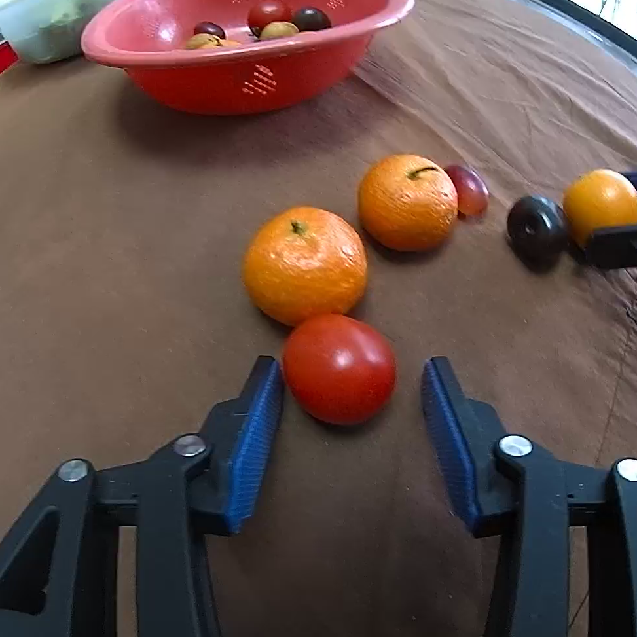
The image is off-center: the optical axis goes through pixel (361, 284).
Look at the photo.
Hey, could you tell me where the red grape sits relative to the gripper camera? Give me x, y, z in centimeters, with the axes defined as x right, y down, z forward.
(5.0, -3.3, 16.3)
